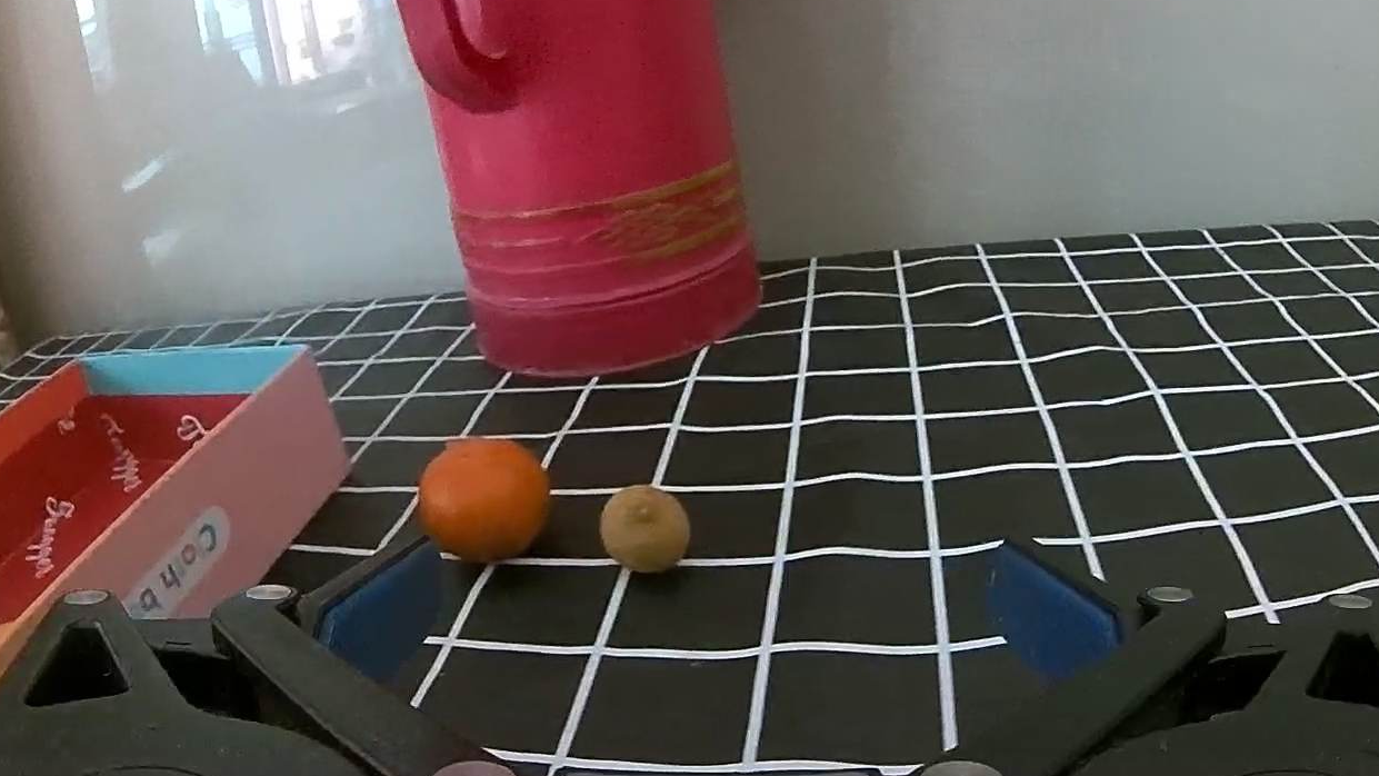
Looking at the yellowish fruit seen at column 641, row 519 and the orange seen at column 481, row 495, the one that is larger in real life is the orange.
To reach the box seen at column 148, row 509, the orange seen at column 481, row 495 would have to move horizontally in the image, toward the left.
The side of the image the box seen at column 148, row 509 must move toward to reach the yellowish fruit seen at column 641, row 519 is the right.
